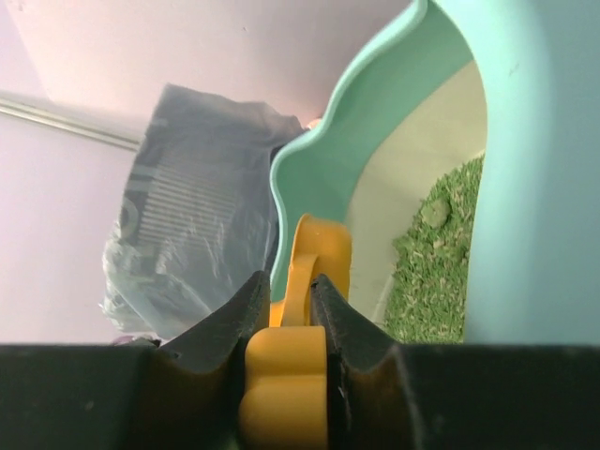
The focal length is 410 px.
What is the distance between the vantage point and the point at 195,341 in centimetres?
7.4

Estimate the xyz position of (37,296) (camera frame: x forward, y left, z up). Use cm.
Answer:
(84.9, 56.0, -15.3)

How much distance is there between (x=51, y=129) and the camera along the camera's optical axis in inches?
36.59

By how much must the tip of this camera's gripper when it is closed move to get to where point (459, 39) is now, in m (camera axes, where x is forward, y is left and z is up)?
(0.078, -0.094, 0.123)

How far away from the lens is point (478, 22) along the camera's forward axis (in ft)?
0.44

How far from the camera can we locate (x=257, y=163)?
0.42 m

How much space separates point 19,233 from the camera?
2.836 ft

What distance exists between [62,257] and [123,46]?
487 millimetres

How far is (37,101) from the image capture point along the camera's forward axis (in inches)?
34.78

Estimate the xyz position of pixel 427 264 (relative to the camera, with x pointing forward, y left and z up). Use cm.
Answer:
(38.1, -12.0, -3.7)

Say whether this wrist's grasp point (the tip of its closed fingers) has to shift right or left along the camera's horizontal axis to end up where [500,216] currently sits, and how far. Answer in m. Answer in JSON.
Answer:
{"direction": "right", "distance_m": 0.059}

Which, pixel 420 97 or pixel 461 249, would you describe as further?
pixel 461 249

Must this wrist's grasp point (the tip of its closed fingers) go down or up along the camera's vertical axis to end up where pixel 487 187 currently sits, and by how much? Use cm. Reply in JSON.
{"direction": "up", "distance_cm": 3.1}

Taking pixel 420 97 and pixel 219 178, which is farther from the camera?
pixel 219 178

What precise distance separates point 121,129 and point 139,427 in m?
1.02

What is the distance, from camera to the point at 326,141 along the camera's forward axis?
341 millimetres

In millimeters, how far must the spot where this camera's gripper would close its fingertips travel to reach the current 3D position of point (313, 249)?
57

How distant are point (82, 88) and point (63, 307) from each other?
1.503 ft

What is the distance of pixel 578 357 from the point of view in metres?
0.03

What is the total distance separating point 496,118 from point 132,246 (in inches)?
13.13

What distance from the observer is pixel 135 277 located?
1.264 feet

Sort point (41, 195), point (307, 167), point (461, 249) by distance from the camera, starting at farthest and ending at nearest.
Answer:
point (41, 195)
point (307, 167)
point (461, 249)

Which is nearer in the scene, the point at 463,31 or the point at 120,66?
the point at 463,31

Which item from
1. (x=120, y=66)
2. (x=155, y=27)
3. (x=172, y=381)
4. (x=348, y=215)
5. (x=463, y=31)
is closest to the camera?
(x=172, y=381)

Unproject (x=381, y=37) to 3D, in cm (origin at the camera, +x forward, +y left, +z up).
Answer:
(22.8, -4.5, 10.6)

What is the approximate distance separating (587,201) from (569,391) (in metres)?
0.09

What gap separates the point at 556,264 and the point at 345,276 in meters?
0.11
